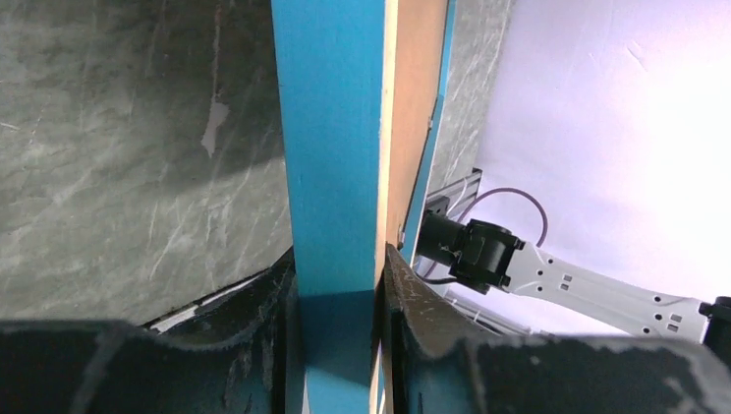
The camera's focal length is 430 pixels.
Depth difference? the surface at (x=294, y=407) vs. the surface at (x=701, y=359).
Options: 14 mm | 68 mm | 31 mm | 7 mm
Answer: 68 mm
How much more remote from the camera is the surface at (x=528, y=203) than the surface at (x=88, y=307)?
Options: 246 mm | 586 mm | 903 mm | 380 mm
Answer: 586 mm
Estimate depth: the surface at (x=142, y=22).
Options: 203 mm | 122 mm
Answer: 203 mm
Is the surface at (x=124, y=377) in front of the surface at (x=688, y=29), as seen from the camera?
Options: No | Yes
Answer: Yes
